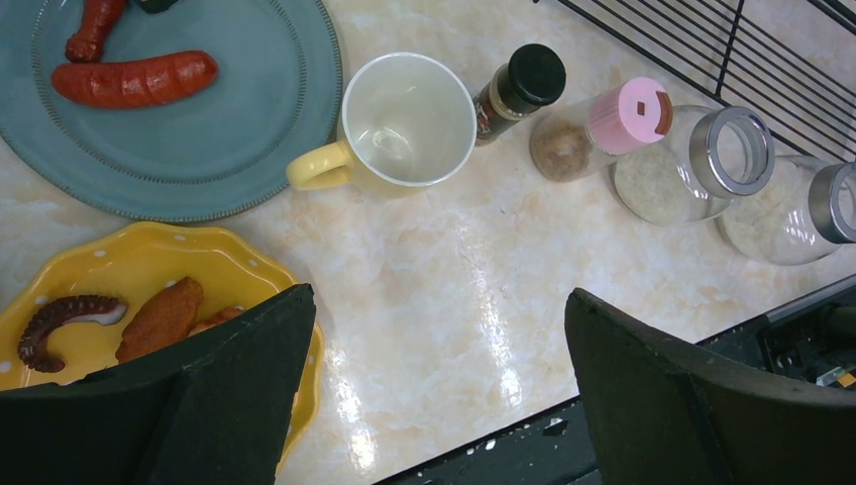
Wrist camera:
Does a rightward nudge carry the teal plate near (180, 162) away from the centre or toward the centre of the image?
Toward the centre.
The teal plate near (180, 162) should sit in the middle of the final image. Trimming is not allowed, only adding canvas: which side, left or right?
Left.
